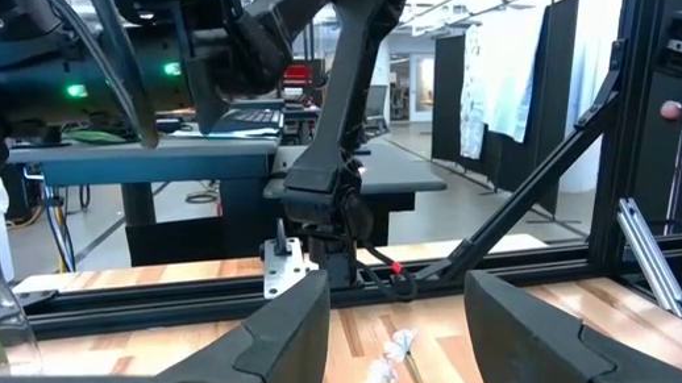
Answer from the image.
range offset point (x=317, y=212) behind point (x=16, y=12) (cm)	21.3
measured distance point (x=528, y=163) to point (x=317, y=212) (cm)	352.1
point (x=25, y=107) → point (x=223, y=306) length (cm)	27.6
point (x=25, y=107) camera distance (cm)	26.2
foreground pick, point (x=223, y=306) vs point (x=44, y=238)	point (x=223, y=306)
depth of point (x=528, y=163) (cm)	357.1
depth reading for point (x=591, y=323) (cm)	43.5
